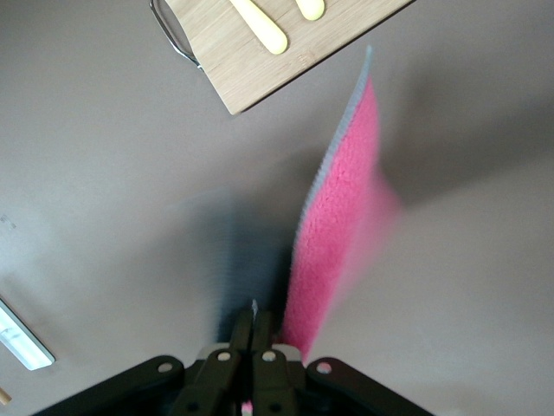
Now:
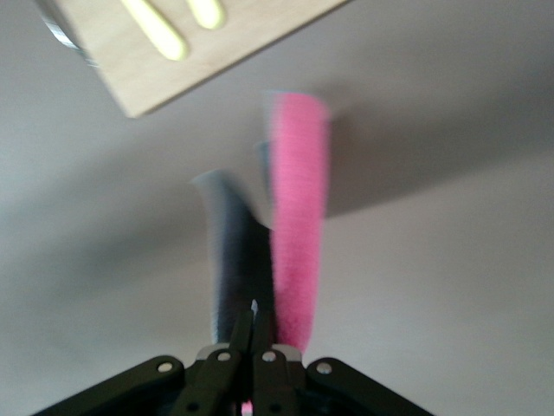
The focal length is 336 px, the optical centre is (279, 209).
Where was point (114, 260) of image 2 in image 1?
[206, 259]
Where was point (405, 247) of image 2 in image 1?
[514, 230]
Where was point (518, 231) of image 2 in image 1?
out of view
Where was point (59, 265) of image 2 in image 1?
[153, 266]
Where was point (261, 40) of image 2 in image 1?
[362, 25]
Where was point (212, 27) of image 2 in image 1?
[315, 18]
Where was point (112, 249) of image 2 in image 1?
[204, 247]
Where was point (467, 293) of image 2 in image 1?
out of view
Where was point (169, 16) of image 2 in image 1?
[273, 13]
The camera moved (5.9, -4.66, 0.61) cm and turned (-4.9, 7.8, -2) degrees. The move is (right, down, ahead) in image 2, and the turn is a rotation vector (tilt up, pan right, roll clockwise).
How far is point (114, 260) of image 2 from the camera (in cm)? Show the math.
Same point in image 1: (206, 259)
Lens distortion: small
With the camera's turn undone = (206, 259) rotated by (4.9, -7.8, 2) degrees = (156, 228)
Parallax in x = 156 - 114 = 42 px
Pixels from centre = 156 - 279 = -123 px
Depth = (focal length * move right - pixels from centre * move ahead) / parallax = (336 * 5.9 - (-123) * 0.61) / 42 = (1982.4 - (-75.03)) / 42 = 2057.43 / 42 = 49.0 cm
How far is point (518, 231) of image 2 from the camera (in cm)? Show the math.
Same point in image 1: out of view, so can't triangulate
Estimated depth ~ 36.2 cm
